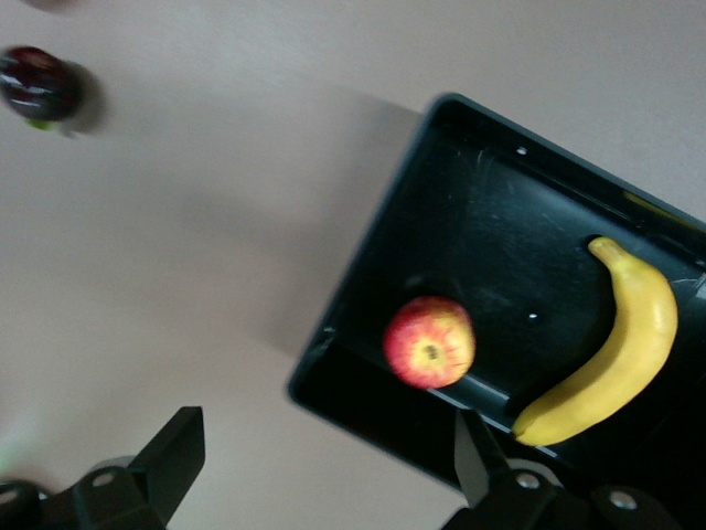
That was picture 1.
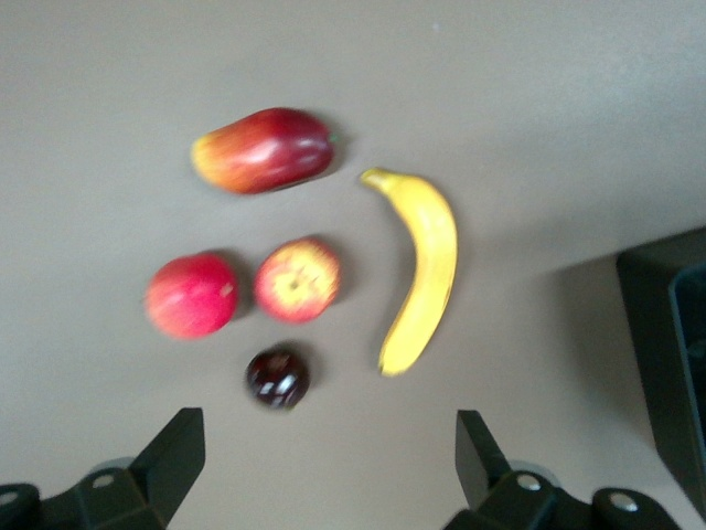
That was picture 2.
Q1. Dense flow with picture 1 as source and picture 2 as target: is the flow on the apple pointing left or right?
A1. left

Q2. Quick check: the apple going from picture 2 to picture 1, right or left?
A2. right

